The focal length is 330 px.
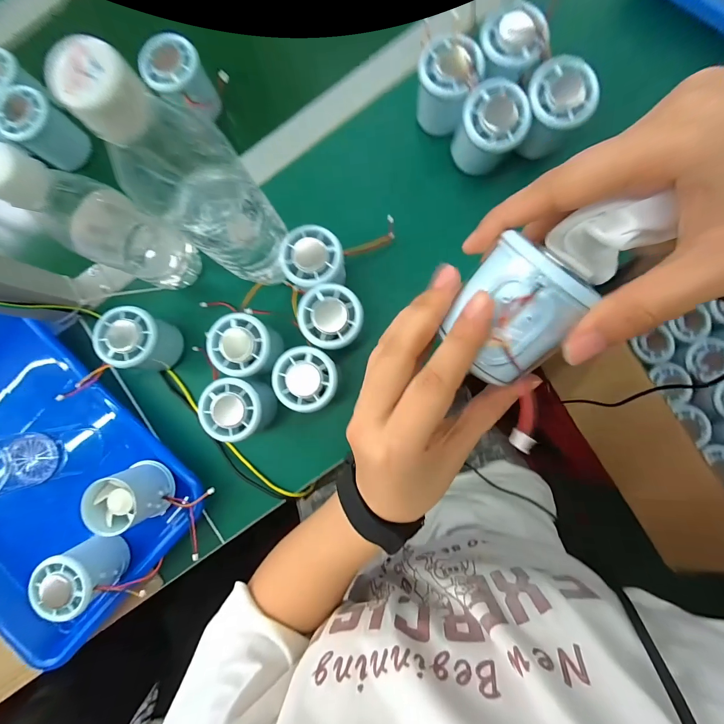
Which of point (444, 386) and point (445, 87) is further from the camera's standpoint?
point (445, 87)

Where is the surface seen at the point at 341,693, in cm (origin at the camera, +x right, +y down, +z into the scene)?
(-1.2, 19.8, 19.8)

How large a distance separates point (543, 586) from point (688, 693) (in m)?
0.077

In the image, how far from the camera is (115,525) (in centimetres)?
30.8

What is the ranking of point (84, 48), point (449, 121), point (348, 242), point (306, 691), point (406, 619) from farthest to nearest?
point (348, 242) > point (449, 121) > point (406, 619) > point (306, 691) > point (84, 48)

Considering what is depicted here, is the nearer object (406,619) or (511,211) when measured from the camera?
(511,211)

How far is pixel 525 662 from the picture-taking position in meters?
0.182

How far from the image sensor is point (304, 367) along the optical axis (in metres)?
0.297

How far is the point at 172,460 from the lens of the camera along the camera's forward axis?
1.130 feet

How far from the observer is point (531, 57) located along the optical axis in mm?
296

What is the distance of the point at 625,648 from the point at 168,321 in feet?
1.432

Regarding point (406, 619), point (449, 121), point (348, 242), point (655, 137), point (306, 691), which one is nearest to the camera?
point (655, 137)

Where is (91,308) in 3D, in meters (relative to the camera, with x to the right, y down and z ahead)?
(-0.293, -0.058, 0.360)

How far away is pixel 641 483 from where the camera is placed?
453 mm

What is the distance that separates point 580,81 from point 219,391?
0.416m

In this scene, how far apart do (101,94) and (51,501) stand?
1.439 feet

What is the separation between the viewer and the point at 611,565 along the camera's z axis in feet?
1.629

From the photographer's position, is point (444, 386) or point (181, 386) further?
point (181, 386)

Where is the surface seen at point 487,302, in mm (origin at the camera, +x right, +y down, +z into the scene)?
(54, -26, 143)

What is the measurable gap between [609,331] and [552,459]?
532 mm

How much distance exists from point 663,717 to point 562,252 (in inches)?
8.38

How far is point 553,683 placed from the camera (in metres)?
0.173

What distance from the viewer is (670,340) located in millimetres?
449
